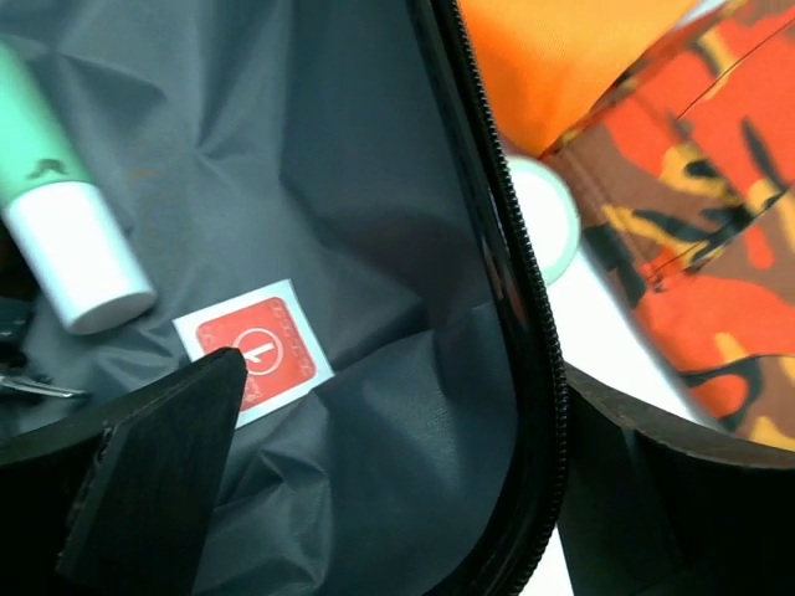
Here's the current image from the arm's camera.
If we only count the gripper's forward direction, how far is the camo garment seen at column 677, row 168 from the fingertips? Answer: Approximately 14.1 cm.
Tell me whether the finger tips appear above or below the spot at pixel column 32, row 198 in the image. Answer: Below.
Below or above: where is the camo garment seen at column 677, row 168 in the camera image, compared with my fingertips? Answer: Above.
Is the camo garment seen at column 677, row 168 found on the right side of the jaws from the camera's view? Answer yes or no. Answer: Yes.
